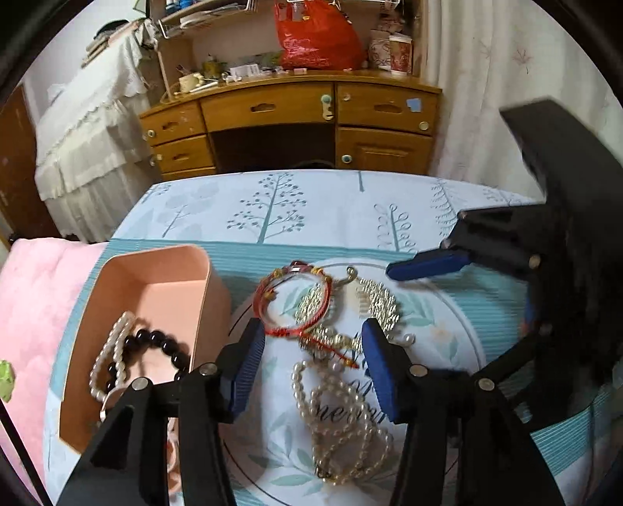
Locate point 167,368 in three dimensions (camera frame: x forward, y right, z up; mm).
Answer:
(148, -110, -80)

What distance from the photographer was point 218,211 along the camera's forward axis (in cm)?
26.2

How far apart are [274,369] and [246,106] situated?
839 mm

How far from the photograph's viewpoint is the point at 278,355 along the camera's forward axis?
0.156 meters

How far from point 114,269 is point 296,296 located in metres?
0.174

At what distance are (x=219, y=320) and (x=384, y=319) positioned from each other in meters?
0.116

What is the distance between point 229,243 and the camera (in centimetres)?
22.6

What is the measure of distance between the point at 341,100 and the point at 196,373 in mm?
802

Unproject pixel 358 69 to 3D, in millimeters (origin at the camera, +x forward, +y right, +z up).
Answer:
(710, 193, 782)

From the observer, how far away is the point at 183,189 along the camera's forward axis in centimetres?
30.6

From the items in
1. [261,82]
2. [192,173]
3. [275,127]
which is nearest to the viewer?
[261,82]

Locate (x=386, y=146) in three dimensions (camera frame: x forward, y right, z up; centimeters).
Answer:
(72.8, 26.2, 40.6)

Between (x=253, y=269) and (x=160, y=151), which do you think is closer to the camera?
(x=253, y=269)

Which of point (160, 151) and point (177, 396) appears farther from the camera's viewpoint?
point (160, 151)

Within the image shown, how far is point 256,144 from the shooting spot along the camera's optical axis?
872 millimetres

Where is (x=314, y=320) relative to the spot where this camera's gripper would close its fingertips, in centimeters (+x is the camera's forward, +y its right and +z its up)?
(3.8, 0.3, -0.6)

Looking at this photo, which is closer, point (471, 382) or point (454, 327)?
point (471, 382)

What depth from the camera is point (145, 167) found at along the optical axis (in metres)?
0.906

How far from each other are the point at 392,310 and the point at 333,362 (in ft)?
0.191

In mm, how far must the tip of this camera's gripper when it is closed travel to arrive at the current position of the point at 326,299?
48

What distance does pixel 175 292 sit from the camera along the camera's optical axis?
0.192m

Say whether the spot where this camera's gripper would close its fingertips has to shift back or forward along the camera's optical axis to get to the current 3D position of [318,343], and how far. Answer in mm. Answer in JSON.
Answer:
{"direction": "forward", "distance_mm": 28}

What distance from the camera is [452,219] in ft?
0.750

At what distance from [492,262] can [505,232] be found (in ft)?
0.075

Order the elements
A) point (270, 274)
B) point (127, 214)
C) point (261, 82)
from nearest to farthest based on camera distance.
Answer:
point (270, 274) < point (261, 82) < point (127, 214)

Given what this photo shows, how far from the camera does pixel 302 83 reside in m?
0.601

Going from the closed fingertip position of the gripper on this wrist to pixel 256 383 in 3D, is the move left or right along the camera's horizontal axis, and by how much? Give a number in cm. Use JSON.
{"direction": "left", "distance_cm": 3.6}
